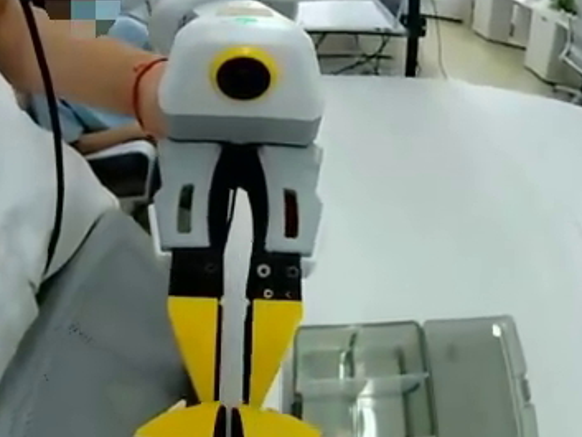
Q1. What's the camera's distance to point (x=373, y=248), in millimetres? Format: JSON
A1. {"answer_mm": 412}

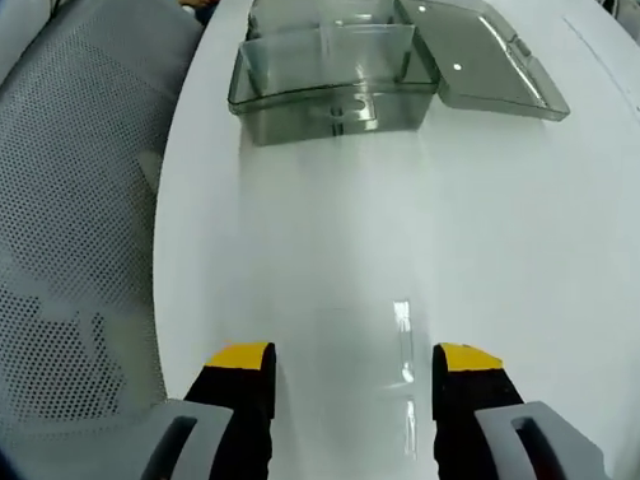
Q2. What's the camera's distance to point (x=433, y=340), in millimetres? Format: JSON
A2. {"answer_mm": 129}

